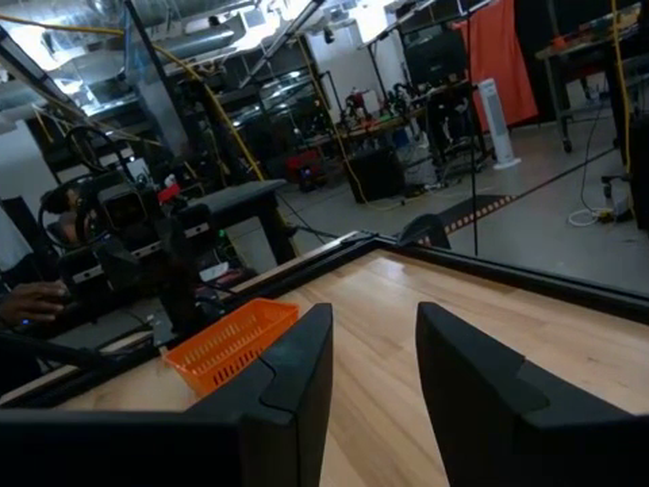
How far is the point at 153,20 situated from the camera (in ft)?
13.241

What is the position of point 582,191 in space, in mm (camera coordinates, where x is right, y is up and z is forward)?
(1792, 362, 3029)

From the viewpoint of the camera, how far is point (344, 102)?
16.781ft

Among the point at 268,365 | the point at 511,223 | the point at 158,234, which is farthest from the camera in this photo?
the point at 511,223

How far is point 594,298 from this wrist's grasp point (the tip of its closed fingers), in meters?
0.396

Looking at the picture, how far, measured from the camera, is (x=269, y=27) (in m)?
5.097

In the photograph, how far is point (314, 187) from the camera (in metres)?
5.275

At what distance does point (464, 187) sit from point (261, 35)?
2.940m

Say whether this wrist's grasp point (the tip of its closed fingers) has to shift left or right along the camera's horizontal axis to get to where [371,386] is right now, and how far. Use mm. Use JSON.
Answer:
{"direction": "right", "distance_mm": 34}

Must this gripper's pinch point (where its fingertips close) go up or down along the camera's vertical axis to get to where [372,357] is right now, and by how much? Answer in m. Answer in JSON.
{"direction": "down", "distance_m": 0.106}

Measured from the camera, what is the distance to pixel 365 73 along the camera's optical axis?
16.972 feet

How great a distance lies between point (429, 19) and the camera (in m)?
4.815

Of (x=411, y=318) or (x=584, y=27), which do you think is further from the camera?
(x=584, y=27)

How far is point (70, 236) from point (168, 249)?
0.142 meters

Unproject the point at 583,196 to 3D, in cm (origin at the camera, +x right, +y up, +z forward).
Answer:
(174.5, 31.4, 293.4)

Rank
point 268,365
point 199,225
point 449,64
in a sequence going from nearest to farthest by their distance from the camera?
point 268,365, point 199,225, point 449,64

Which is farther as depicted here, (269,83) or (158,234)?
(269,83)

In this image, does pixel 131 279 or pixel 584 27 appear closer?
pixel 131 279

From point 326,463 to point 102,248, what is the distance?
34.0 cm

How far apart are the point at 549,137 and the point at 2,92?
5.601 metres

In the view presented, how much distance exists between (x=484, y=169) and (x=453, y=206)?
1.126 m

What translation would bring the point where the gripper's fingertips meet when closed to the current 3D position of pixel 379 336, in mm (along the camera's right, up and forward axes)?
(53, -91, 413)

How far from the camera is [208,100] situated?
147.4cm

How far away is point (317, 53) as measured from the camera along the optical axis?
517.0cm

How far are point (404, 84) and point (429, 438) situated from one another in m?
4.404

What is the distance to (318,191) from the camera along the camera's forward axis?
17.338 feet

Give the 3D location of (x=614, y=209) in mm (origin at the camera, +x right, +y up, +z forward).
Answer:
(1705, 202, 2552)
